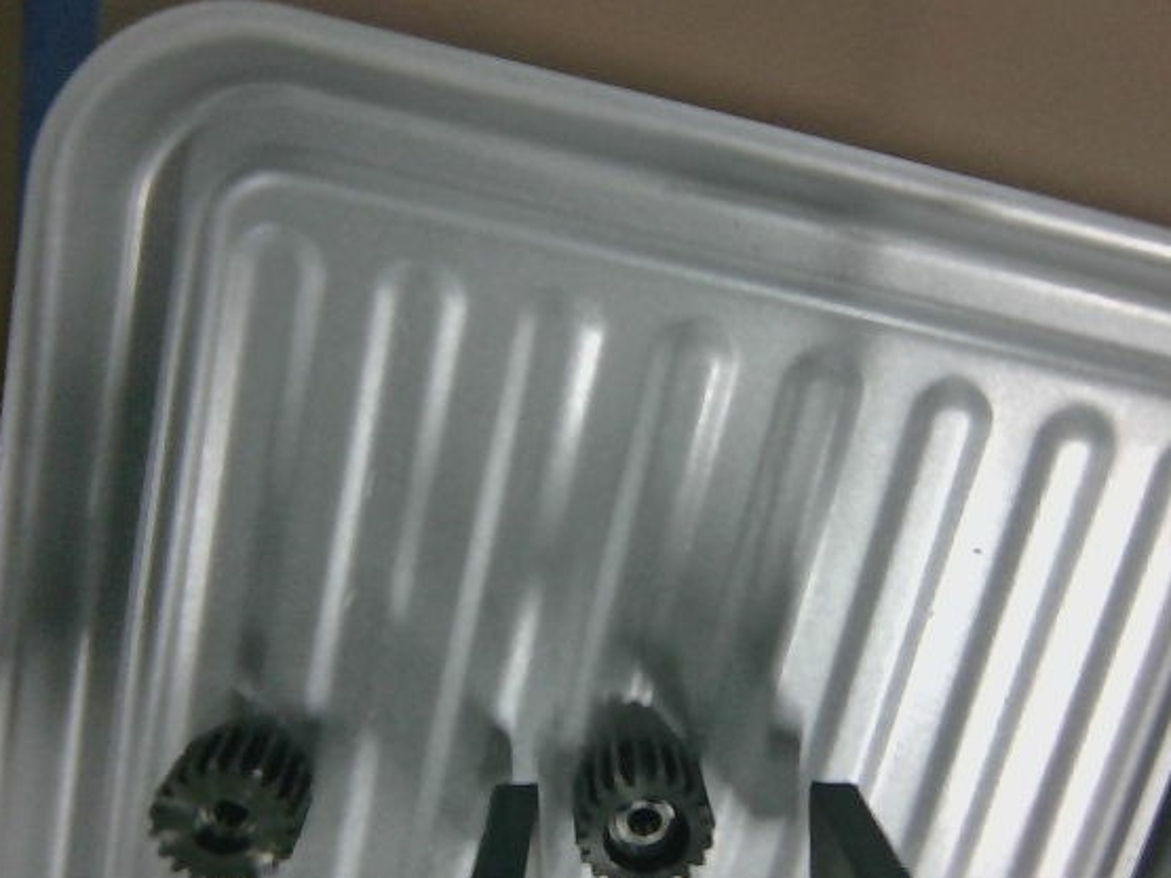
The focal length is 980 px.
> Which image half, right or left, should the arm drop a lid in so it shares a side with the bearing gear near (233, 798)?
Left
> Starting at the middle of the photo, does the path to the bearing gear head towards or away from the right border?
Away from
